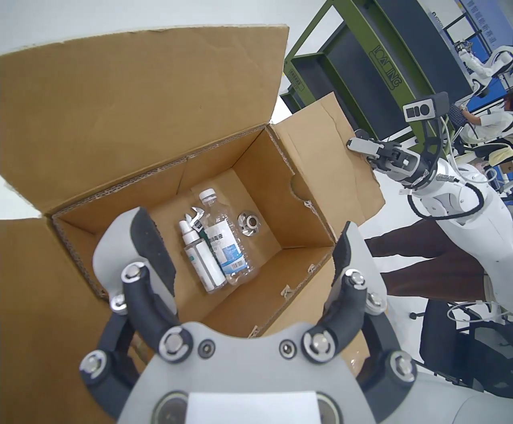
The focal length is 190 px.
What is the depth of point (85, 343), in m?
0.125
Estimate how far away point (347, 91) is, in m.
1.044
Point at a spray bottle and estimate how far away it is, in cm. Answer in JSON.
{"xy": [198, 261], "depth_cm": 33.2}
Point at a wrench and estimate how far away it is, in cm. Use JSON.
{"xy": [198, 224], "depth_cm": 37.0}
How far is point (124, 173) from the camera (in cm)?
19.3
